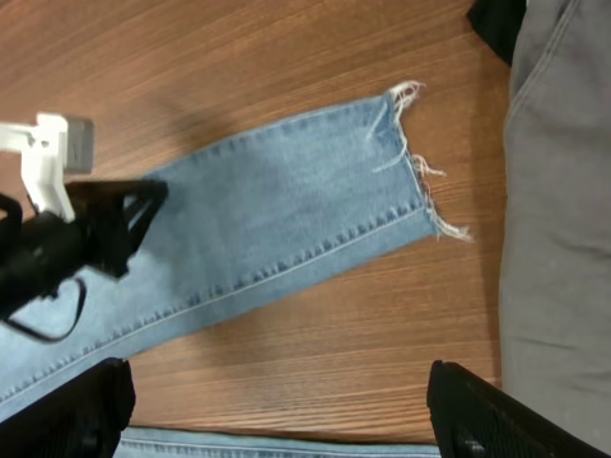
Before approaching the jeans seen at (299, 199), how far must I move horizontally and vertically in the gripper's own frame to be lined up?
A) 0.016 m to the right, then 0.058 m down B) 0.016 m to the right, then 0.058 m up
A) 0.016 m to the right, then 0.058 m down
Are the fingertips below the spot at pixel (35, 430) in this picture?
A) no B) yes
A) no
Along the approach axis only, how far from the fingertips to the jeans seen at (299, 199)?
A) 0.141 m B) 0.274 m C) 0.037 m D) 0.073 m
B) 0.274 m
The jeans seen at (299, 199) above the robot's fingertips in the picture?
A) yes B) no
A) yes
